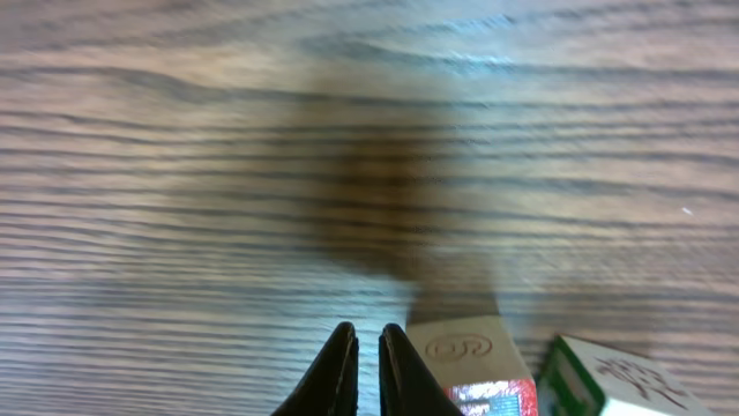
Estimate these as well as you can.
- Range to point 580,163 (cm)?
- 10 cm
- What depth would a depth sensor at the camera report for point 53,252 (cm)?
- 12 cm
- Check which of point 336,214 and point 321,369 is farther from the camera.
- point 336,214
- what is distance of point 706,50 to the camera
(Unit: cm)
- 10 cm
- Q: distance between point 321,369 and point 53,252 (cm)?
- 11 cm
